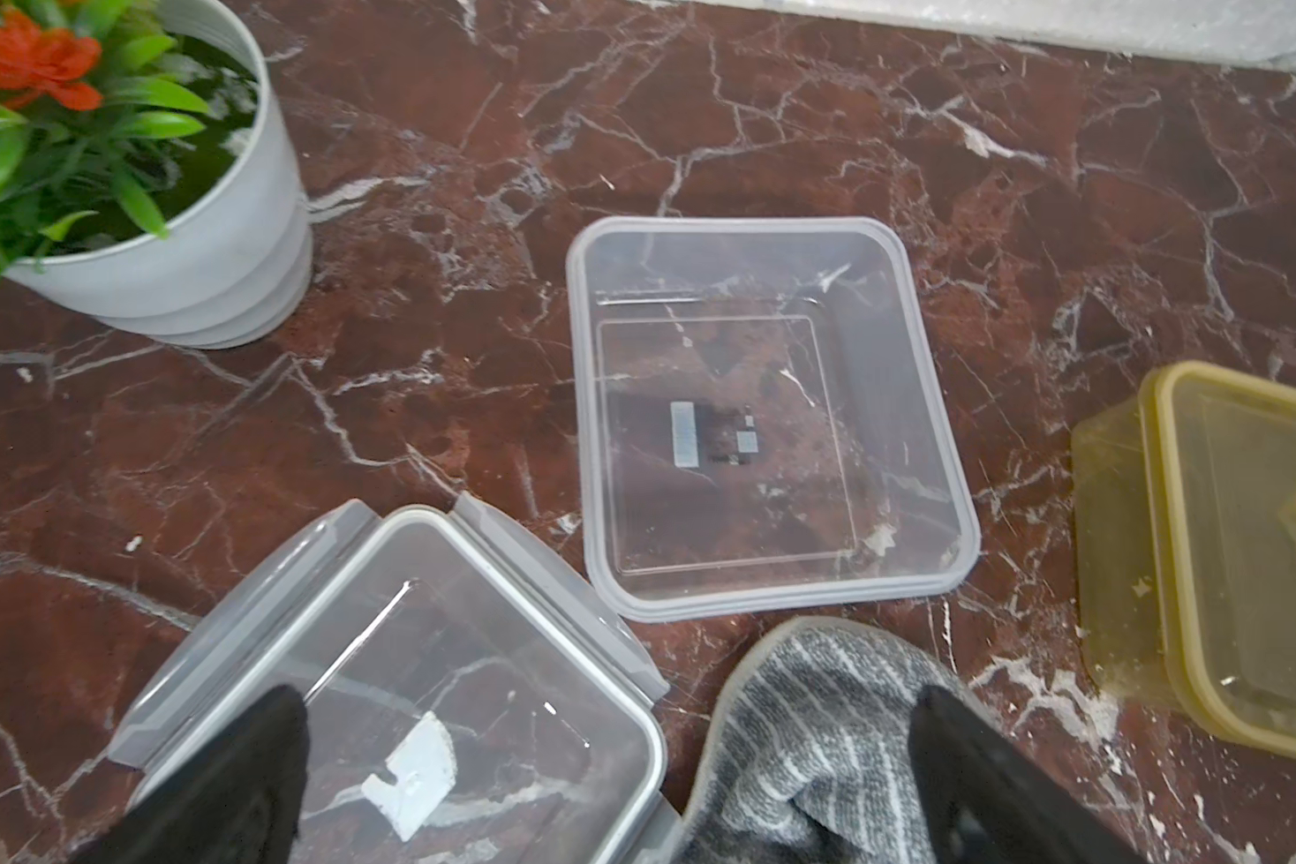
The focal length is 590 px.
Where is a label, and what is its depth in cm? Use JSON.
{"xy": [684, 438], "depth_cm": 33.1}
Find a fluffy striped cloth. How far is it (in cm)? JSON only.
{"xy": [802, 831], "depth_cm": 24.0}
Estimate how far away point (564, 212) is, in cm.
36.7
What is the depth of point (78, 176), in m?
0.194
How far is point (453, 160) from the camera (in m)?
0.369
